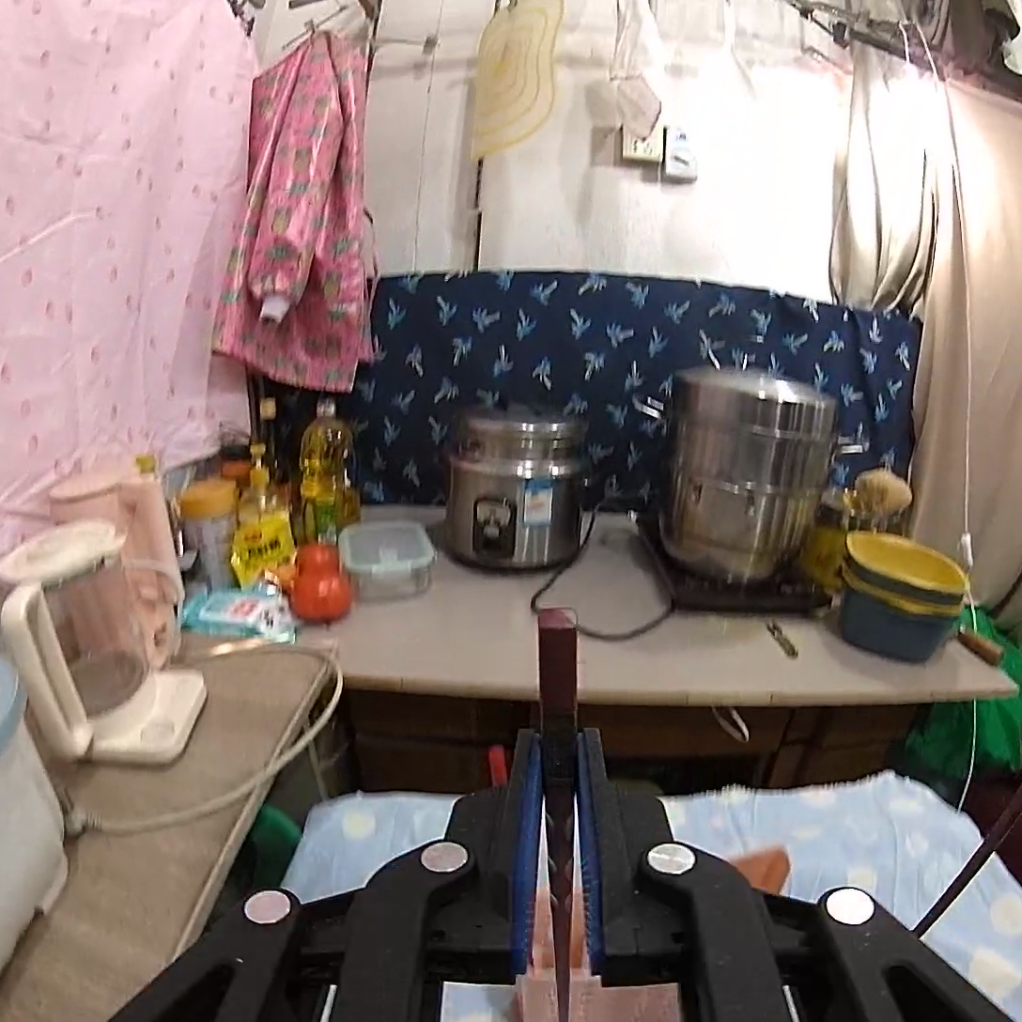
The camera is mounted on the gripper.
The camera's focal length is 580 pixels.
Operator: Work out how far the steel steamer pot at [751, 474] is from the dark red chopstick at [558, 681].
Robot: 78.8 cm
Operator: If I drew a straight line from the kettle at [98, 634] to the blue dotted tablecloth at [915, 850], how long would it be?
Robot: 87.1 cm
Operator: Is the breadth of the rice cooker at [516, 498] smaller than 60 cm?
Robot: yes
Operator: How far is the pink utensil basket at [605, 1010] from where the picture was taken?
Robot: 29.3 cm
